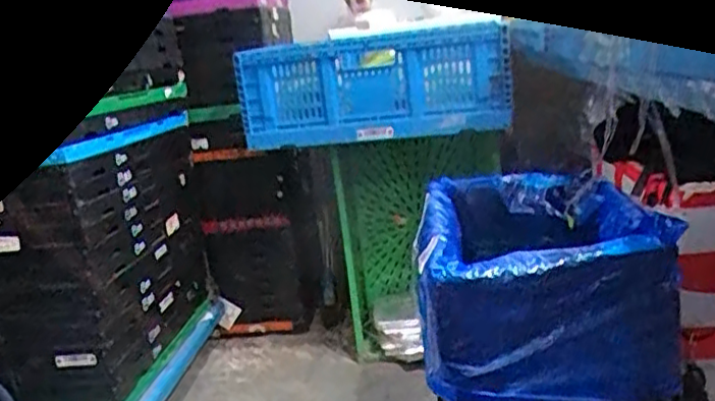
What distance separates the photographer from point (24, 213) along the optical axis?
1300 millimetres

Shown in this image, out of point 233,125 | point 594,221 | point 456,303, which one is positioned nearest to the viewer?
point 456,303

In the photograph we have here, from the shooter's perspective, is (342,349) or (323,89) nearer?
(323,89)

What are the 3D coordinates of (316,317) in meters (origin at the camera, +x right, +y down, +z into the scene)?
(-0.128, 0.361, 2.116)

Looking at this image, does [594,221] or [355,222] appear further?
[355,222]

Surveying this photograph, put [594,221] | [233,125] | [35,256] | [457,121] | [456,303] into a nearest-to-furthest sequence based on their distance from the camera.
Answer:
[456,303] < [594,221] < [35,256] < [457,121] < [233,125]

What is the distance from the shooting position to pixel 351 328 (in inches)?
78.76

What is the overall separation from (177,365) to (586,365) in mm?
1326

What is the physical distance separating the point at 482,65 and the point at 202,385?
3.689 feet

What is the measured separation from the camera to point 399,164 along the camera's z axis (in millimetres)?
2060

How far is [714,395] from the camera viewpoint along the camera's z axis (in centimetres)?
114.8

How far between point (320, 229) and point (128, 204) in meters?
0.77

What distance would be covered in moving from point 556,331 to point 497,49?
100.6 cm

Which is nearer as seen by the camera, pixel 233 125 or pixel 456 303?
pixel 456 303

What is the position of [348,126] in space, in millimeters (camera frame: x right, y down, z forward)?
(-20, -174, 1613)

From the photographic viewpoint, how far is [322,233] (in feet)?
7.02

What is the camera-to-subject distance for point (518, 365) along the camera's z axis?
2.041 feet

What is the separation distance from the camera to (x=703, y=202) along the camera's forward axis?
1043 mm

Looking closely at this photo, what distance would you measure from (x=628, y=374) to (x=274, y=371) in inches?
54.00

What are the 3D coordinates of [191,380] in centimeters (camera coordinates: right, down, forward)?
(-47.2, 51.3, 195.3)

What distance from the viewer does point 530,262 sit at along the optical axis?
618 millimetres

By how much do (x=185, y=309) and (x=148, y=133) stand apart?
498 mm

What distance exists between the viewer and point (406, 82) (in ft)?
5.03
